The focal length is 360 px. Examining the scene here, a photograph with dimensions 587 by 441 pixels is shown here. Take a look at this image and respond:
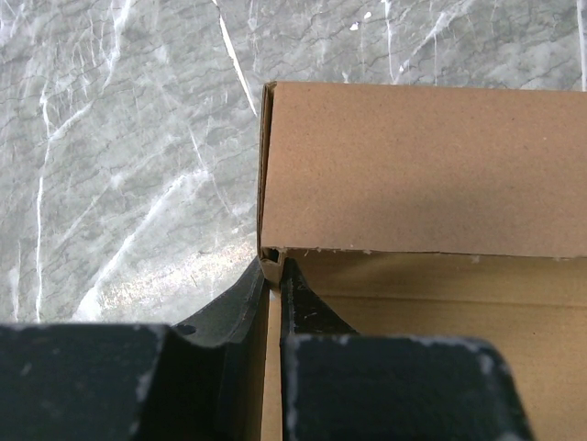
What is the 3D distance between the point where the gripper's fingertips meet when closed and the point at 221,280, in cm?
4.6

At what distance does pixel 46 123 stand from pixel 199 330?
185mm

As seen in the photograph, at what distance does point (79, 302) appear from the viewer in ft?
0.600

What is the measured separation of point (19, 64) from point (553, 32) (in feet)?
0.981

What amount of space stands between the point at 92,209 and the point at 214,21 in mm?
124

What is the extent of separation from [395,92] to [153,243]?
0.462 ft

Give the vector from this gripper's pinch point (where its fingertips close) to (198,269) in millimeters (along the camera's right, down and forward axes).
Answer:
(-42, 6, 34)

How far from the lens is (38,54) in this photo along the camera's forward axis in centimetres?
20.2

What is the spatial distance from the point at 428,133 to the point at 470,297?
0.112 metres

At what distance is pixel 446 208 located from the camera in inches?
3.57

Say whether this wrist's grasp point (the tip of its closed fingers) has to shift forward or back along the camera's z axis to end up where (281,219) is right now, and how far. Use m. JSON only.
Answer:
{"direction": "back", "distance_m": 0.059}

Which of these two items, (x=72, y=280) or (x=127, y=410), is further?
(x=72, y=280)

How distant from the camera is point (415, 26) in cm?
19.9

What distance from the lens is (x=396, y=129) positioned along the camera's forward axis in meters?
0.097

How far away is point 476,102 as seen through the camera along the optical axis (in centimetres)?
9.7

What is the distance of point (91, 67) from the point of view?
20.0cm

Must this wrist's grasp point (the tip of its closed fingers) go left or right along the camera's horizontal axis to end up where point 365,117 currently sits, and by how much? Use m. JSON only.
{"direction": "right", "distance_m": 0.026}

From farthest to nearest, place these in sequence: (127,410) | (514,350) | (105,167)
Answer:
(105,167), (514,350), (127,410)

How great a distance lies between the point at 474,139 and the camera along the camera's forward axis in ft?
0.311

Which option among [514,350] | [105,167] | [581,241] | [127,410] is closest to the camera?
[127,410]

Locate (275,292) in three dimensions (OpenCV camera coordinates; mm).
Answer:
(-6, 26, 134)

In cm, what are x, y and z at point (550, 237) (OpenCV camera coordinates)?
(6.5, 0.4, 8.9)

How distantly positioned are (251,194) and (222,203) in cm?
1.6

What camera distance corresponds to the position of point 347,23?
0.200m

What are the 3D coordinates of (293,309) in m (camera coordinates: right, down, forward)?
(0.000, 0.022, 0.091)

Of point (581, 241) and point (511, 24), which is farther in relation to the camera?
point (511, 24)

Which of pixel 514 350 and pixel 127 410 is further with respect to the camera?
pixel 514 350
